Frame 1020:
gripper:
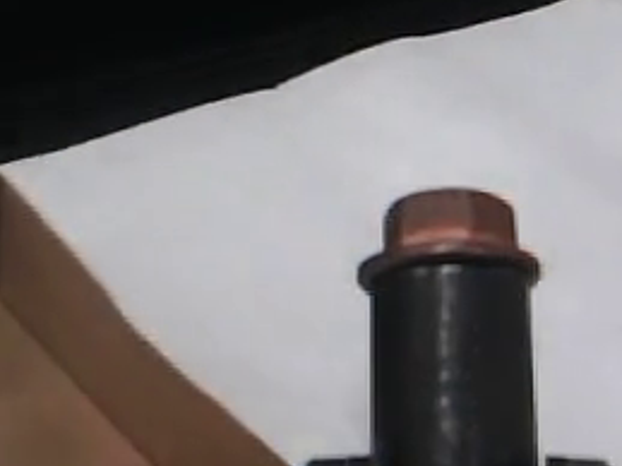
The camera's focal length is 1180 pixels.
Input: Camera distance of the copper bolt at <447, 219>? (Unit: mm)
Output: 125 mm
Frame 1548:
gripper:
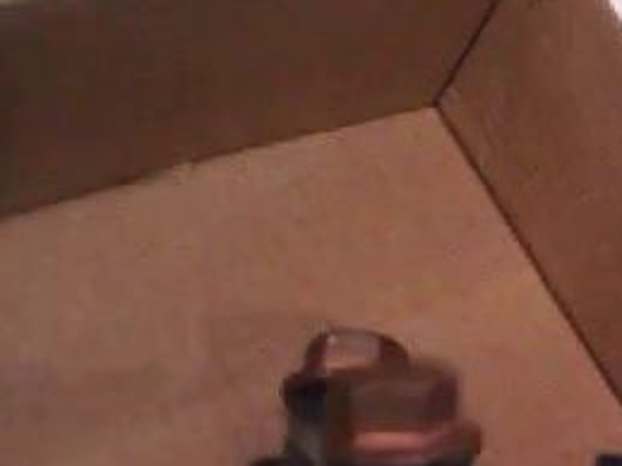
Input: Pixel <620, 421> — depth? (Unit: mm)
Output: 210 mm
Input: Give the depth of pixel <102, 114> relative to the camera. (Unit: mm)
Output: 180 mm
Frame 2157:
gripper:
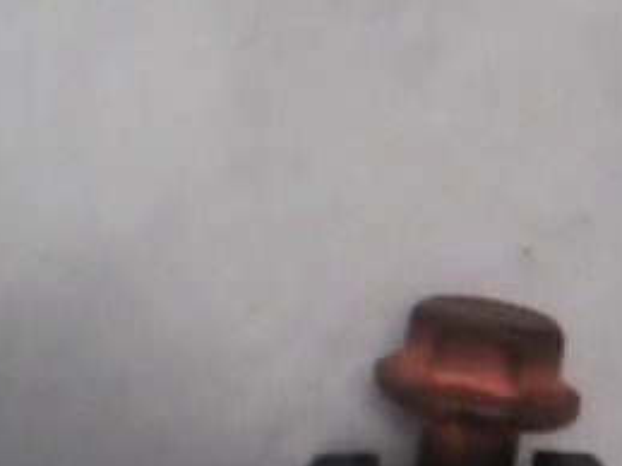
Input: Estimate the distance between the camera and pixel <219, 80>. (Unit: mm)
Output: 129 mm
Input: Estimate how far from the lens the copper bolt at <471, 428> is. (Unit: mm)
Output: 114 mm
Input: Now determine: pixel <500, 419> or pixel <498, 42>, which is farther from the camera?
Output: Pixel <498, 42>
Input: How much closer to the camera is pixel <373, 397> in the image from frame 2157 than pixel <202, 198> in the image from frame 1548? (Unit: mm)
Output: 72 mm
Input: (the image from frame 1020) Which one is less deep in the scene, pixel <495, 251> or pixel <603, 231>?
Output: Pixel <495, 251>
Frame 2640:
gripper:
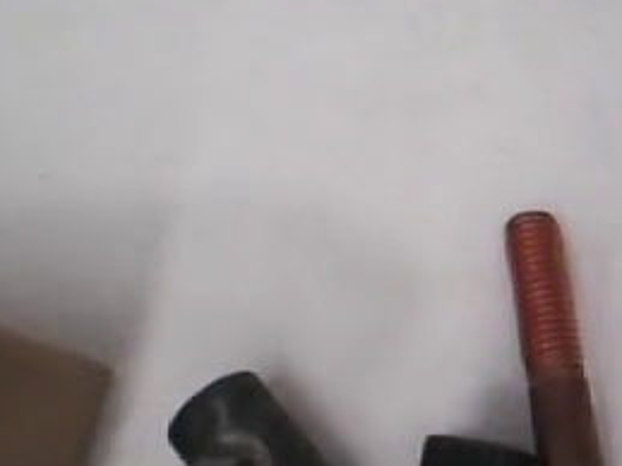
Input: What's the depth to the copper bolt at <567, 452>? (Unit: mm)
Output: 183 mm
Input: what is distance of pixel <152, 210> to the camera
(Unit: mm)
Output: 233 mm
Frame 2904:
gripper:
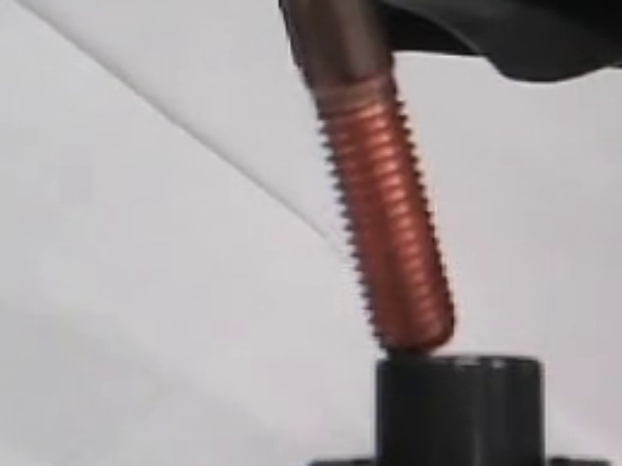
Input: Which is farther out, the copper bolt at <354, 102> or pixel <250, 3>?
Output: Pixel <250, 3>
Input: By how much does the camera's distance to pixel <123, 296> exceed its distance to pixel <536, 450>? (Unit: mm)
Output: 538 mm
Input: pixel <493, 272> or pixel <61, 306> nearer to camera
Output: Pixel <61, 306>
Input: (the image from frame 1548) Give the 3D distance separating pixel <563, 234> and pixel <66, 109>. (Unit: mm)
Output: 89 mm
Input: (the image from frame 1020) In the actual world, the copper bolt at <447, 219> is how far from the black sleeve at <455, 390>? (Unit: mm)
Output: 19 mm
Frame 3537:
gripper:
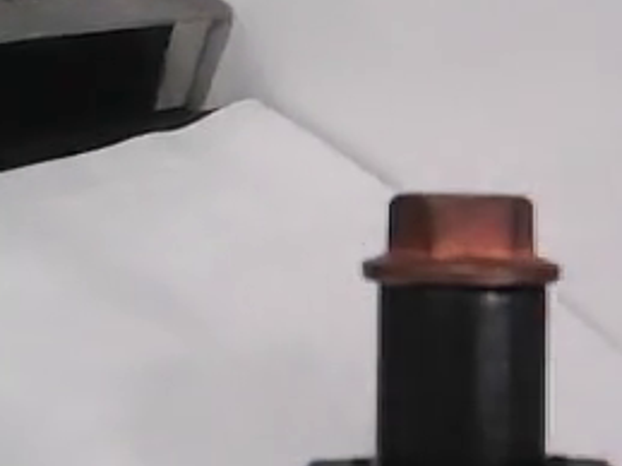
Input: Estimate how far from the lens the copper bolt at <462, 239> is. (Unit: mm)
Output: 118 mm
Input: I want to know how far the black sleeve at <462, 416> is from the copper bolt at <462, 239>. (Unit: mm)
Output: 18 mm
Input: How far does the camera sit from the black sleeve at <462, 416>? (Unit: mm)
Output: 114 mm
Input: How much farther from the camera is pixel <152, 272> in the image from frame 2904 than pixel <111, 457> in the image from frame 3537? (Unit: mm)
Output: 152 mm
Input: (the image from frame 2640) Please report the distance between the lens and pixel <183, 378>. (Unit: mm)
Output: 220 mm
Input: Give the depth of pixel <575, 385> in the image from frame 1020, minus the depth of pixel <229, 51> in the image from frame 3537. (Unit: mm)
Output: -440 mm
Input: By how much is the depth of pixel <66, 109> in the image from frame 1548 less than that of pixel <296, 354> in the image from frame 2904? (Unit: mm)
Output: 516 mm
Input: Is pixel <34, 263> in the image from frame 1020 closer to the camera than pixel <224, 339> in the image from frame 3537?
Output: Yep
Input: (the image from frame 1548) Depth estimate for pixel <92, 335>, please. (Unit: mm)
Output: 190 mm
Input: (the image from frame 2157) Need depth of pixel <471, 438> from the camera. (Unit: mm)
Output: 114 mm
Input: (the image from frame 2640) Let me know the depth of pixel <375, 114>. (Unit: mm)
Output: 223 mm
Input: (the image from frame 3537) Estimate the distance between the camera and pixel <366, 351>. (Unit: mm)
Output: 667 mm
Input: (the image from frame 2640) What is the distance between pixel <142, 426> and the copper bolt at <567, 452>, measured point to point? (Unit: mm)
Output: 79 mm
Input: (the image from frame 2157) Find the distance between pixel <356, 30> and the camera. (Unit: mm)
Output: 132 mm
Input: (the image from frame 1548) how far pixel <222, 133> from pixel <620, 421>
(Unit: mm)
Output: 88 mm
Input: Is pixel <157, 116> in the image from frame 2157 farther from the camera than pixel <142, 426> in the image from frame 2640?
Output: Nope
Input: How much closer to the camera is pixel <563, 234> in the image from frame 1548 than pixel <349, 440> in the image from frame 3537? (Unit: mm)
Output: 388 mm
